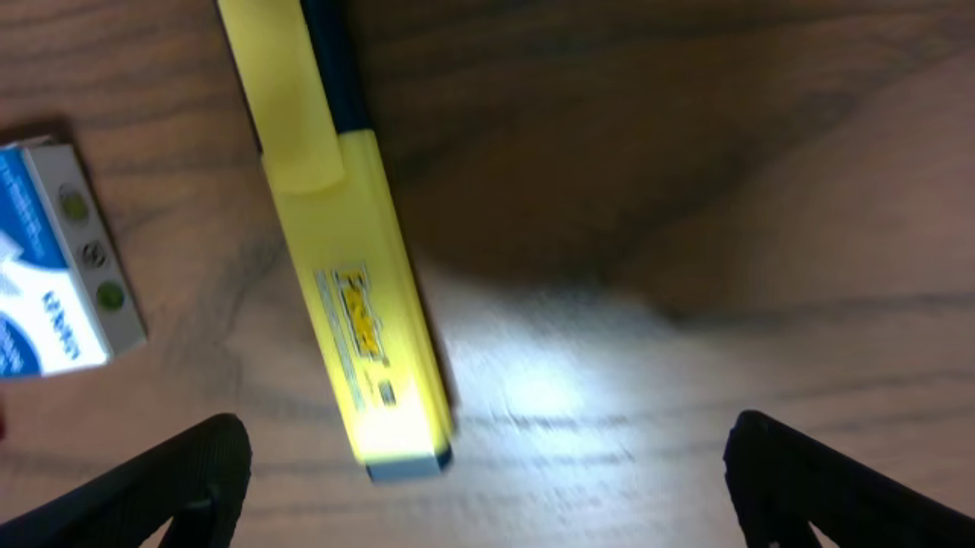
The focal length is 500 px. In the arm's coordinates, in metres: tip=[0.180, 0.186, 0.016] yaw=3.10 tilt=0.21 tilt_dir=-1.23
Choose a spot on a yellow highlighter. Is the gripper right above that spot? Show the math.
Yellow highlighter: pixel (285, 32)
Spot straight below the gripper: (492, 378)
Gap right in the picture ≈ -0.041 m
Gap up in the picture ≈ 0.079 m
Picture right, in the arm's axes = (cos(yaw), sin(yaw)) = (cos(3.10), sin(3.10)) = (-0.999, 0.042)
Picture up, in the arm's axes = (-sin(yaw), cos(yaw)) = (-0.042, -0.999)
Move = gap right × picture right + gap up × picture up = -0.041 × (-0.999, 0.042) + 0.079 × (-0.042, -0.999) = (0.038, -0.081) m
Target = tip + move = (0.180, 0.186) + (0.038, -0.081) = (0.218, 0.105) m
Length of the move = √(0.038² + (-0.081)²) = 0.089 m
Lined up (within 0.02 m)? 0.089 ≥ 0.02, so no
